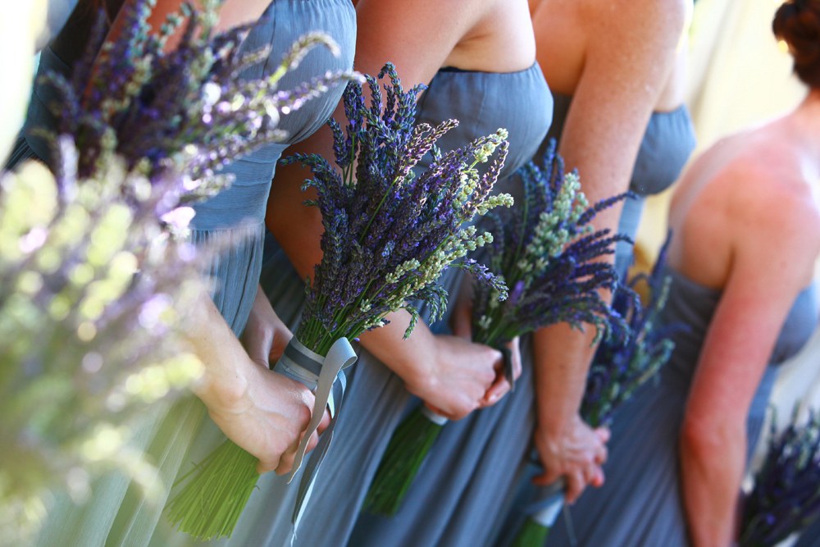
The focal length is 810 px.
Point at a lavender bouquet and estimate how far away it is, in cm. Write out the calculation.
Position in the image: (360, 267)
Edge pixels: (212, 536), (452, 120)
Span in pixels = √((452 − 212)² + (536 − 120)²) = 480 px
Physical span ≈ 41.0 cm
Depth = focal length × physical span / span in pixels = 810 × 41.0 / 480 = 69.2 cm
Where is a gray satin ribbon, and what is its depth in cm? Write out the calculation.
Position in the image: (324, 398)
Edge pixels: (294, 537), (334, 342)
Span in pixels = √((334 − 294)² + (537 − 342)²) = 199 px
Physical span ≈ 18.8 cm
Depth = focal length × physical span / span in pixels = 810 × 18.8 / 199 = 76.5 cm
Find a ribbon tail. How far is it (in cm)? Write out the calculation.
Position in the image: (319, 453)
Edge pixels: (294, 535), (343, 373)
Span in pixels = √((343 − 294)² + (535 − 373)²) = 169 px
Physical span ≈ 16.3 cm
Depth = focal length × physical span / span in pixels = 810 × 16.3 / 169 = 78.1 cm
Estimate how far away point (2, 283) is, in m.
0.42
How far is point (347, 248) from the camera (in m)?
0.70
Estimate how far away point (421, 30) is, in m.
0.79
